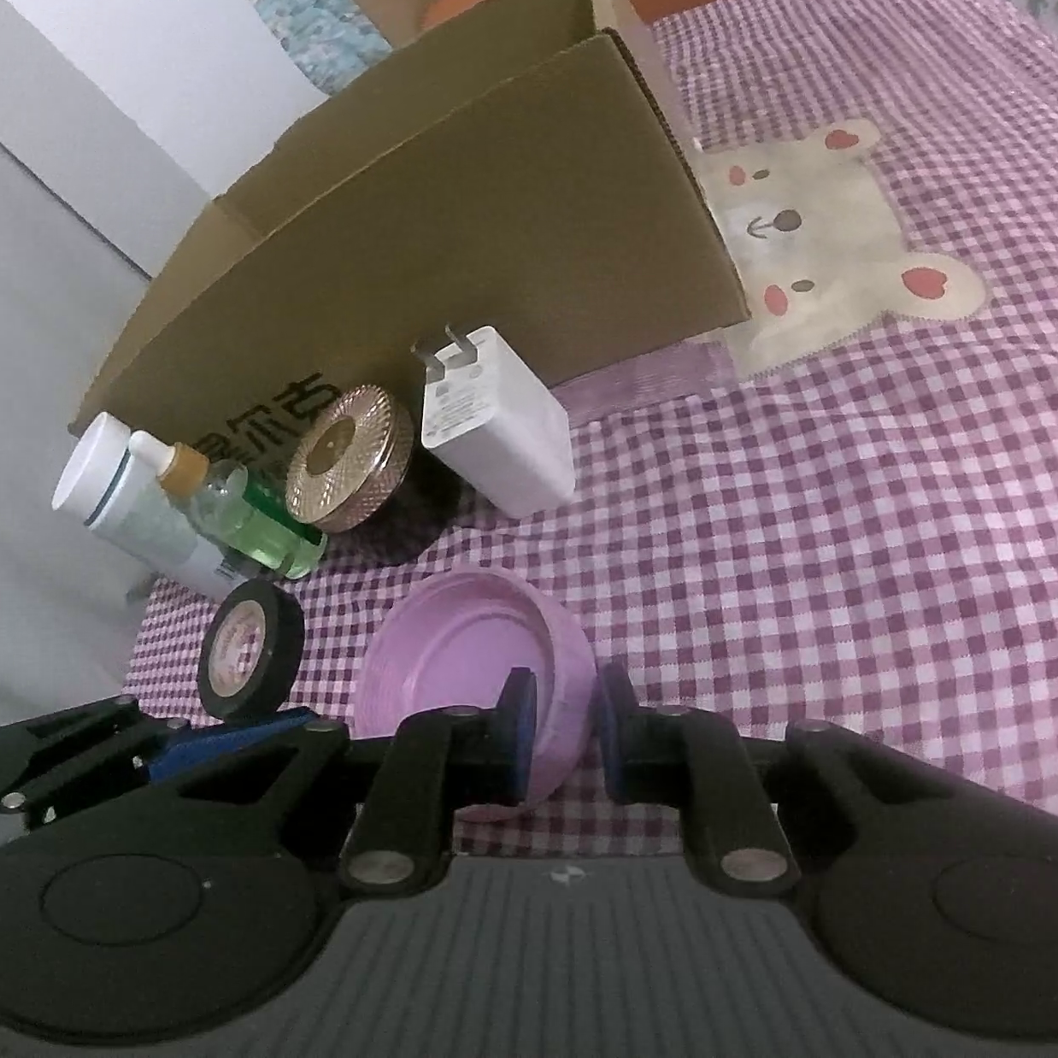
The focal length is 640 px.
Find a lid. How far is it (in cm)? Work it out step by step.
Position in the image: (352, 458)
Endpoints: (308, 523), (394, 399)
Span in pixels = √((394 - 308)² + (523 - 399)²) = 151 px
Physical span ≈ 4.9 cm
Distance = focal length × physical span / span in pixels = 640 × 4.9 / 151 = 20.8 cm
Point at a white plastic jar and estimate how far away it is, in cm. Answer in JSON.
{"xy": [120, 500], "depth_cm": 21.2}
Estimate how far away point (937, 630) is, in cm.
12.6
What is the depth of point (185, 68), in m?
0.746
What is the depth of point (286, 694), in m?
0.223
